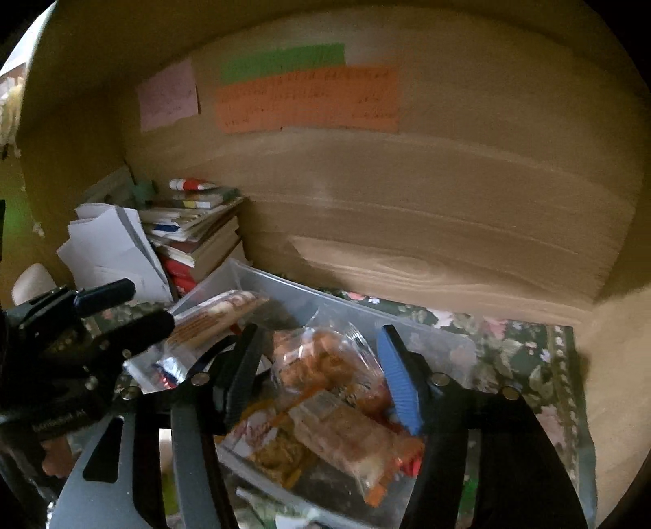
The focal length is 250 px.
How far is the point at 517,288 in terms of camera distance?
23.3cm

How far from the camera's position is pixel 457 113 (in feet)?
0.531

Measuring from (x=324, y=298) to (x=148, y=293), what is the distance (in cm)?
25.8

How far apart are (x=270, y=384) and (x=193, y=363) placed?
7.0 centimetres

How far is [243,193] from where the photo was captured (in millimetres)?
305

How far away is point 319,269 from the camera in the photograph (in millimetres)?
337

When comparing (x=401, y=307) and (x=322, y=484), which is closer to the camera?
(x=322, y=484)

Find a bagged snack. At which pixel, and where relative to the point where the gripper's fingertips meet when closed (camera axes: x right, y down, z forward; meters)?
[326,362], offset (0.005, 0.038, 0.065)

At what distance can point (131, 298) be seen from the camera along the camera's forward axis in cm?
15.9

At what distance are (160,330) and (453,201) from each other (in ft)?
0.863

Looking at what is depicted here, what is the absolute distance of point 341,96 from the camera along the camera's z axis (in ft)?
0.633

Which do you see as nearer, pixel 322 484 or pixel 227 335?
pixel 322 484

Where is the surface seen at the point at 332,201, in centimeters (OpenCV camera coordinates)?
(1.5, -7.6, 26.8)

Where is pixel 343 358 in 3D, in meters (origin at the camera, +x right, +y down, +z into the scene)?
(0.020, 0.072, 0.197)

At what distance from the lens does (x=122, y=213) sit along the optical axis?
0.226 metres

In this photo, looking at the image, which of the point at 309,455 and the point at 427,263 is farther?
the point at 427,263

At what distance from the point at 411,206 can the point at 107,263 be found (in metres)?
0.405

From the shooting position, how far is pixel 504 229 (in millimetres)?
205
